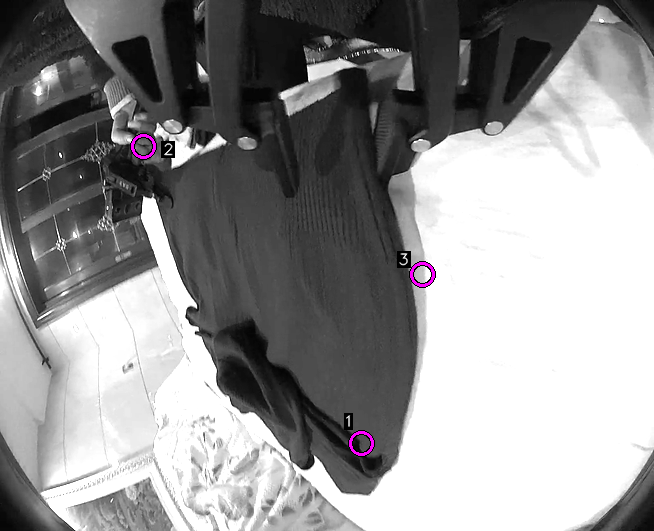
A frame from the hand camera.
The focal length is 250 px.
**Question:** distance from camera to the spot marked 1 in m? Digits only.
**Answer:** 0.220

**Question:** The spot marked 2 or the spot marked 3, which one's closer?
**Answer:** spot marked 3

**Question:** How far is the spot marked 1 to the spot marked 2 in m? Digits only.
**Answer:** 0.523

